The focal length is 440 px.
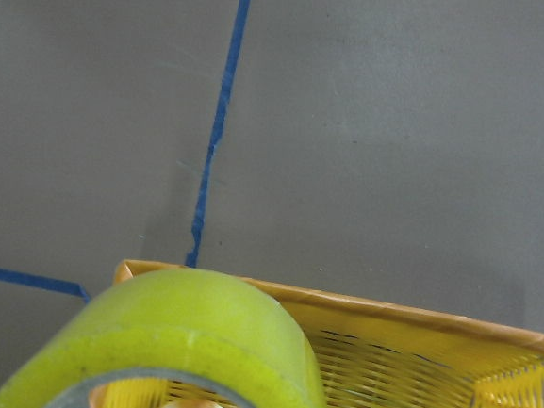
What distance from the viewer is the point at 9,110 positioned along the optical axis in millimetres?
400

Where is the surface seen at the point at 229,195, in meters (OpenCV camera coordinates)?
(-0.035, -0.007, 0.363)

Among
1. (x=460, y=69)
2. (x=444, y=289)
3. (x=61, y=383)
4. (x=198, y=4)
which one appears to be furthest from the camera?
(x=198, y=4)

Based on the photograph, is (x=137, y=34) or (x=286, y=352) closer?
(x=286, y=352)

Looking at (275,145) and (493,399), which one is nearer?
(493,399)

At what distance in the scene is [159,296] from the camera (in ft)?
0.40

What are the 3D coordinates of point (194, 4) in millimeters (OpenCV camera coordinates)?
(-71, -183, 398)

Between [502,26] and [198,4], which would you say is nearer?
[502,26]

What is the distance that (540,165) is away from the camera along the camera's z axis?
0.34 metres

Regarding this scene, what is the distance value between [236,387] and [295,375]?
0.052 feet

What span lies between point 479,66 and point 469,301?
0.623 feet

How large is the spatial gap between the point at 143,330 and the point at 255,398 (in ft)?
0.11

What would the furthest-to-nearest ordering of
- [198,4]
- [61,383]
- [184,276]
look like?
1. [198,4]
2. [184,276]
3. [61,383]

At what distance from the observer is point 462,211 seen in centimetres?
34.0

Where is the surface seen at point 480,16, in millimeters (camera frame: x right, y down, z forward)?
(175, -158, 367)

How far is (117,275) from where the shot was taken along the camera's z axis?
288mm

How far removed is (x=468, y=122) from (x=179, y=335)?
319 millimetres

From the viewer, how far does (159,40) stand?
0.40 meters

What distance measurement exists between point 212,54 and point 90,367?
33.1 cm

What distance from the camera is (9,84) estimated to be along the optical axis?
0.41 metres

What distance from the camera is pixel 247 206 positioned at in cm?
35.9

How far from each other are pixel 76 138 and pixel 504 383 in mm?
385

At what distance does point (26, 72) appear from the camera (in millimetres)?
405
